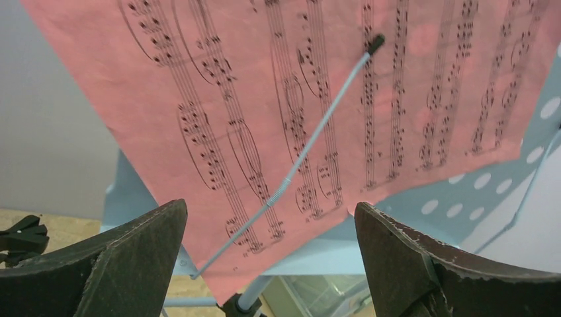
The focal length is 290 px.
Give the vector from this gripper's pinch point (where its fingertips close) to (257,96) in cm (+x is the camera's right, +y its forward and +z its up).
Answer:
(-0.8, 1.4, 6.1)

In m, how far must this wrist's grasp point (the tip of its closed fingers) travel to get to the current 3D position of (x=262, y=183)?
0.048

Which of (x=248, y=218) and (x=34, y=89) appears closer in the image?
(x=248, y=218)

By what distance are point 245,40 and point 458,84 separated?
16.2cm

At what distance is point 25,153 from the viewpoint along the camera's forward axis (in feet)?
1.793

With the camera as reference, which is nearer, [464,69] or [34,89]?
[464,69]

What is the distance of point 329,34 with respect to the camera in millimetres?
158

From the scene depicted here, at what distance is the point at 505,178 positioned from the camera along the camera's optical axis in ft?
1.009

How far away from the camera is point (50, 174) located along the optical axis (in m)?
0.585

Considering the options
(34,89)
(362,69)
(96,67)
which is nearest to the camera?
(96,67)

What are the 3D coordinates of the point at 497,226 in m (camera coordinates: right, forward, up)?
(0.560, 0.740, -0.176)

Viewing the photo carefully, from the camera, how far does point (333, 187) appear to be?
22.3cm

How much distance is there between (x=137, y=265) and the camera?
97 millimetres

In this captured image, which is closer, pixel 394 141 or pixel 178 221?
pixel 178 221

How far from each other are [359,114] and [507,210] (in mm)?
766

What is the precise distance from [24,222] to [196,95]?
0.385m

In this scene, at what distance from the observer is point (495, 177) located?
0.989 ft

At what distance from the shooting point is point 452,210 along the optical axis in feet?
1.031

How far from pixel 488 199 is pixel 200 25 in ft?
1.144

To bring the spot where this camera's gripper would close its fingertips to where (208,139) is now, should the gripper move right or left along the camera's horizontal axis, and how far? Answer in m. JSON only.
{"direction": "left", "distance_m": 0.036}

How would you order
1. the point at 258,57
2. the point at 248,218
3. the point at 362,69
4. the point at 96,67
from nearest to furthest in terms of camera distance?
the point at 96,67, the point at 258,57, the point at 362,69, the point at 248,218

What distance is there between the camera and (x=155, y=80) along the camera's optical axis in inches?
5.43

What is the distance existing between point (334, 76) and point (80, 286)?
0.507 ft

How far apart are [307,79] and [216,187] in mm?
87

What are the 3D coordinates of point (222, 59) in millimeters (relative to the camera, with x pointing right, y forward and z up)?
(-32, 146, 51)

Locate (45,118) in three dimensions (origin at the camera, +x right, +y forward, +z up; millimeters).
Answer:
(-443, 523, 76)

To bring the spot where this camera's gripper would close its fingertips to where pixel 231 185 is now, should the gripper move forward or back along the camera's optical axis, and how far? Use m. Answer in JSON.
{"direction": "forward", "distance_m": 0.037}
